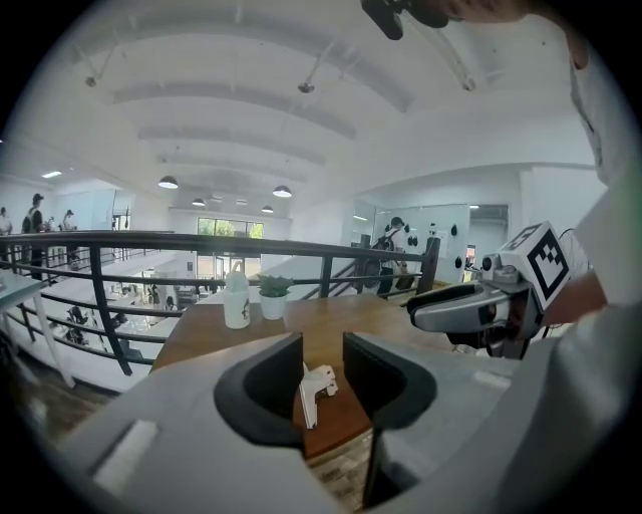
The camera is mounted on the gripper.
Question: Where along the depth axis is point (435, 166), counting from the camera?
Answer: 64.1 in

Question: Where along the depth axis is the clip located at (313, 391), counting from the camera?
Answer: 9.3 in

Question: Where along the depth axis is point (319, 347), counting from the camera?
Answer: 15.6 in

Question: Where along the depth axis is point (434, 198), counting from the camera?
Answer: 123.2 in

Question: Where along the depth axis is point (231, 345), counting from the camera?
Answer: 13.5 in

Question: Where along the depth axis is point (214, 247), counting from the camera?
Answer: 24.6 in

